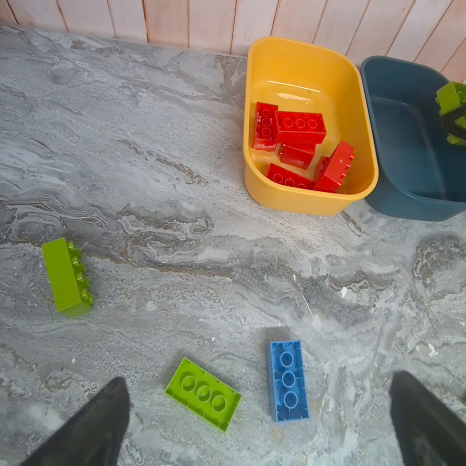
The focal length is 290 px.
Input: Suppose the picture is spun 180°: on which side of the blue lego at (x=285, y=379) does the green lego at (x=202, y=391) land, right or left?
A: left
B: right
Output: B
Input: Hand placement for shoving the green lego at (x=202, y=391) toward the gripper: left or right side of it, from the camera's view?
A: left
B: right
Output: A
